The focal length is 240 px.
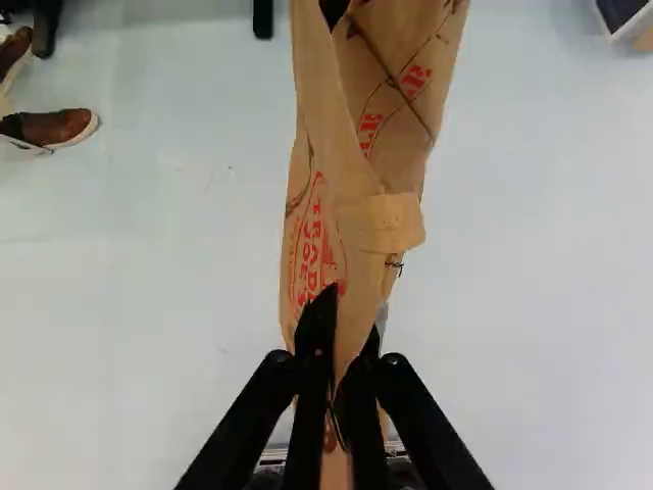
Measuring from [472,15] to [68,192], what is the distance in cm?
154.8

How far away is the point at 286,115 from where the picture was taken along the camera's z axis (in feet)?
2.734

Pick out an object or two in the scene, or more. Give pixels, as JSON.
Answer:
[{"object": "bag", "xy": [328, 154]}]

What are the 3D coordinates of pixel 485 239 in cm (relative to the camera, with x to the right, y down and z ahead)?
(48.8, -4.9, 79.3)

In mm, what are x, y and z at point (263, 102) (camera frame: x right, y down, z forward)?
(-246, -523, 838)

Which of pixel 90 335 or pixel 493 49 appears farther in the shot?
pixel 493 49

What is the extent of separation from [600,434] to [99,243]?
1.731 m

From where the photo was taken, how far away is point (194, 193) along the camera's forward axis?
81.0 centimetres

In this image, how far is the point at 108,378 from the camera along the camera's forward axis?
2.483 ft

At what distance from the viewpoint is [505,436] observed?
0.734 metres

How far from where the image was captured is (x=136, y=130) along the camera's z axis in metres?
0.831

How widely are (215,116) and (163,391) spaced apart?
911mm

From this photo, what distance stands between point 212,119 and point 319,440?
39.49 inches

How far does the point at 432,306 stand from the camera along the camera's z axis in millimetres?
773

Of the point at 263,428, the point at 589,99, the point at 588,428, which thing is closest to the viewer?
the point at 263,428

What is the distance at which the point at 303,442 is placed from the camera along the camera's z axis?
8.9 centimetres

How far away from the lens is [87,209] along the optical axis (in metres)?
0.806

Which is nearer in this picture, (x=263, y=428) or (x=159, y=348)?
(x=263, y=428)
